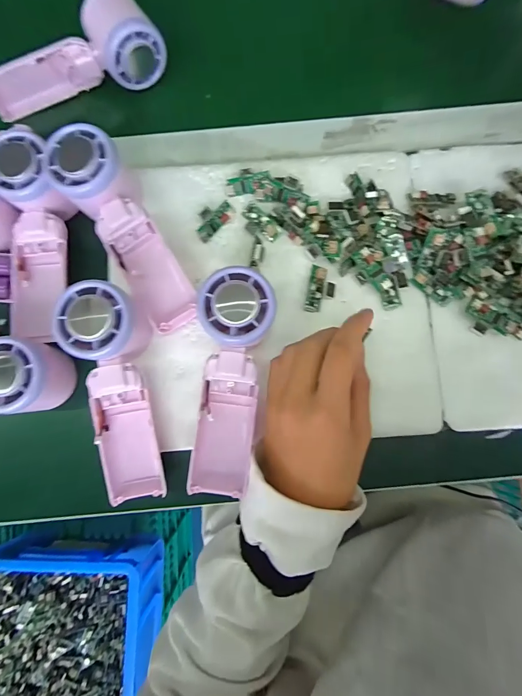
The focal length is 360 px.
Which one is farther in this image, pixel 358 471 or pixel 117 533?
pixel 117 533

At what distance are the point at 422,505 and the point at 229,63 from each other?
82.6 centimetres

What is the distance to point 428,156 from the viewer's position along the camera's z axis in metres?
0.32

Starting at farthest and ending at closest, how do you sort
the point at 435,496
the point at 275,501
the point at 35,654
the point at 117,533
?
the point at 117,533 > the point at 35,654 > the point at 435,496 > the point at 275,501

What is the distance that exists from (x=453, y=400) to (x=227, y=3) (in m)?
0.77

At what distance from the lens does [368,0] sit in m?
0.67

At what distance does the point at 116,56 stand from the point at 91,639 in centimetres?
70.3

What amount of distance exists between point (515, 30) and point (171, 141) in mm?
667

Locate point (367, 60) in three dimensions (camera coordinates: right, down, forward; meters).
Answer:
(0.219, -0.592, 0.735)

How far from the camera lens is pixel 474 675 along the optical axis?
0.21m

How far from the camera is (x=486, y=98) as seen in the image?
2.220ft

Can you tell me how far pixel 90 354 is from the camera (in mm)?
257

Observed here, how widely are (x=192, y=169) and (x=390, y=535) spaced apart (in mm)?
397

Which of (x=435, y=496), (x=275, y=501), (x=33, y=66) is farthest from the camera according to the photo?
(x=435, y=496)

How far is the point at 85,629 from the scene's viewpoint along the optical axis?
1.646ft

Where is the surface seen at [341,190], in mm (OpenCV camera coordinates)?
(72, -141, 318)

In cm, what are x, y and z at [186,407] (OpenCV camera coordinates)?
(-6.2, 5.0, 30.0)

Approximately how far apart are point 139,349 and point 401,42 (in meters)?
0.82

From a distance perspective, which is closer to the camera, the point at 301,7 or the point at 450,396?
the point at 450,396

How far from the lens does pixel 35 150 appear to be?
0.28m

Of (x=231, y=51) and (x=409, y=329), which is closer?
(x=409, y=329)

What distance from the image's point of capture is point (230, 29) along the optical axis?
26.09 inches

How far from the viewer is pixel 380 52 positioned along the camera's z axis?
2.362ft
